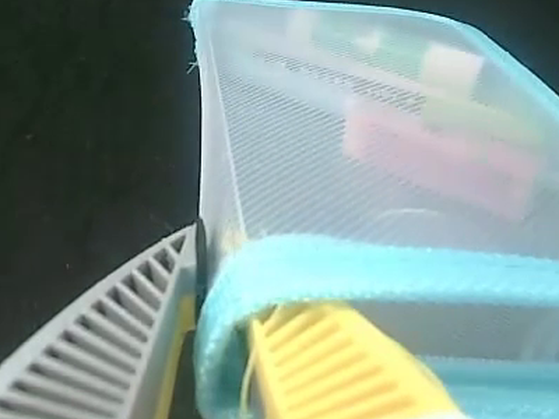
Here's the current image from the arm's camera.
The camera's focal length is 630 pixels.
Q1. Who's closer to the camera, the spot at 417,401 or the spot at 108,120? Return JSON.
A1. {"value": "spot at 417,401"}

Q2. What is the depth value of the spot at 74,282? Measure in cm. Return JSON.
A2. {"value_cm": 27.6}

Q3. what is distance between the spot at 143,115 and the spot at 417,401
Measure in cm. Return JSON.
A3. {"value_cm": 24.0}

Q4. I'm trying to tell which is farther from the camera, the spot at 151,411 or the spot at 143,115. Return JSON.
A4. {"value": "spot at 143,115"}

